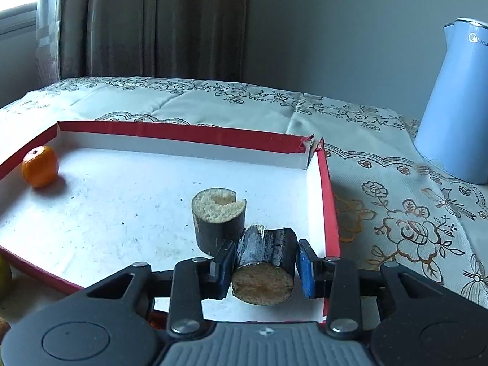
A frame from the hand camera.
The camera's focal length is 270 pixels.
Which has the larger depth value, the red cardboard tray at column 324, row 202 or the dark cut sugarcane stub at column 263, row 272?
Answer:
The red cardboard tray.
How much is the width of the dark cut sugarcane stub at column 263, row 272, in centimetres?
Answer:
About 2.6cm.
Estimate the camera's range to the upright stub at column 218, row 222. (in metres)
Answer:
About 0.155m.
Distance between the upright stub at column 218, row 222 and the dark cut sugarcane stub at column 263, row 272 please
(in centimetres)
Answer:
About 5.6cm.
